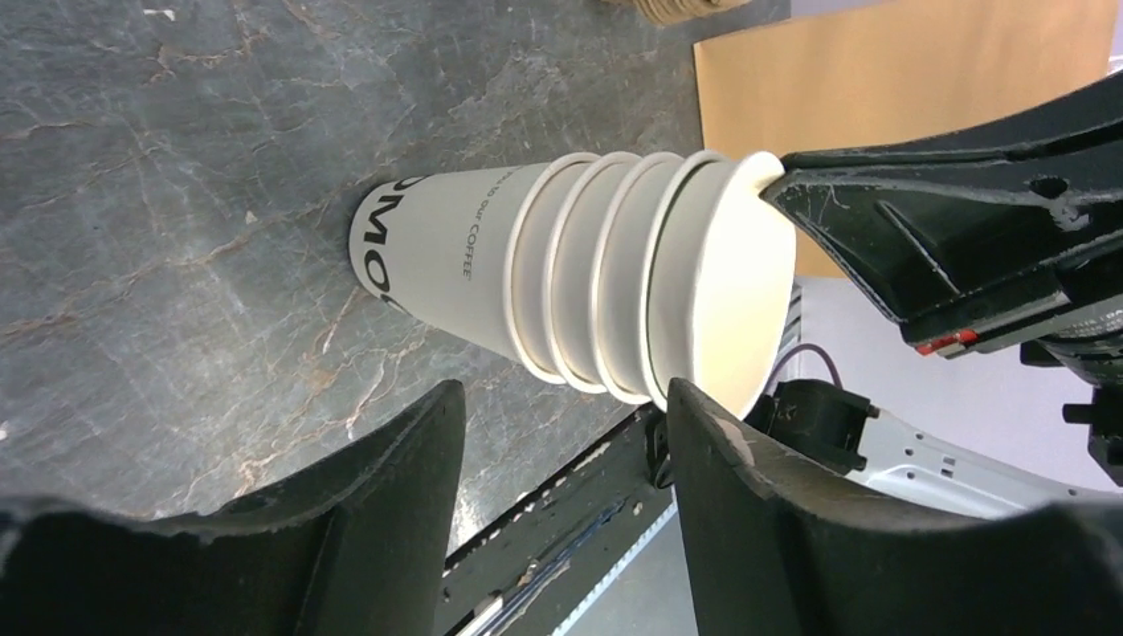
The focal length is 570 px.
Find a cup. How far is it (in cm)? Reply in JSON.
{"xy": [567, 277], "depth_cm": 17.4}
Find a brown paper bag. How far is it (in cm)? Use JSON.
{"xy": [906, 69], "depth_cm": 40.1}
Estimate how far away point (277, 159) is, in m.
0.237
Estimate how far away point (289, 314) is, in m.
0.249
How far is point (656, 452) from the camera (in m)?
0.505
